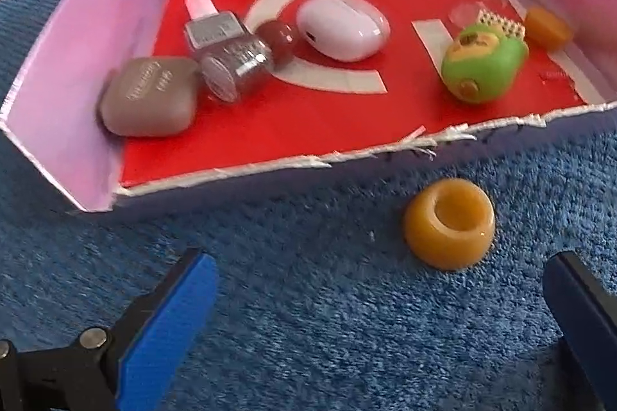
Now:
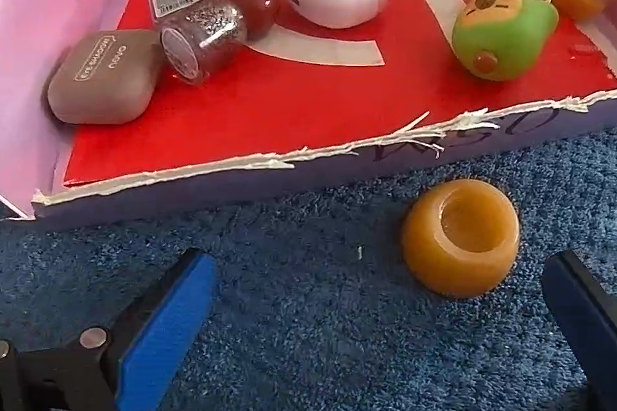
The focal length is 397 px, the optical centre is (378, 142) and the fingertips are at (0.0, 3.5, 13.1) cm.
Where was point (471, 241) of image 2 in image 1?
[458, 226]
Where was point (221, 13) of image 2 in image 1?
[253, 47]
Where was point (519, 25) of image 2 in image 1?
[495, 59]
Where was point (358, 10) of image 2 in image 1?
[364, 46]
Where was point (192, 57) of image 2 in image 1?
[231, 83]
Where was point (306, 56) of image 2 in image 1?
[323, 84]
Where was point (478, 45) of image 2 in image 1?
[462, 75]
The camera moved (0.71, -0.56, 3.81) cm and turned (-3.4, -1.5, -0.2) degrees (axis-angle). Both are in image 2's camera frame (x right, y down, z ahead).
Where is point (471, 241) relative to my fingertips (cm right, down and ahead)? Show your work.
Match in image 1: (458, 226)
Lens distortion: small
With the camera's turn undone = (458, 226) rotated by (3.4, 1.5, 0.2) degrees = (468, 202)
Disparity in y = 202 - 241 = -39 px
Pixels from centre = 202 - 142 = 60 px
Depth = (focal length * move down - pixels from centre * move ahead) / disparity = (397 * (-0.56) - 60 * 3.81) / (-39) = (-222.32 - 228.6) / (-39) = -450.92 / (-39) = 11.6 cm
Right of the camera ~ 2.9 cm
Down from the camera ~ 3.0 cm
Offset = (right, down, depth) - fingertips = (2.9, 3.0, 11.6) - (0.0, 3.5, 13.1) = (2.9, -0.5, -1.5) cm
Between the fingers? maybe
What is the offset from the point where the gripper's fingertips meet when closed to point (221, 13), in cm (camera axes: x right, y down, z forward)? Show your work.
Match in image 1: (253, 47)
Lens distortion: too large to triangulate
Depth by eye ~ 14.6 cm
Right of the camera ~ -6.3 cm
Down from the camera ~ -5.2 cm
Offset = (right, down, depth) - fingertips = (-6.3, -5.2, 14.6) - (0.0, 3.5, 13.1) = (-6.3, -8.7, 1.5) cm
Between the fingers? no
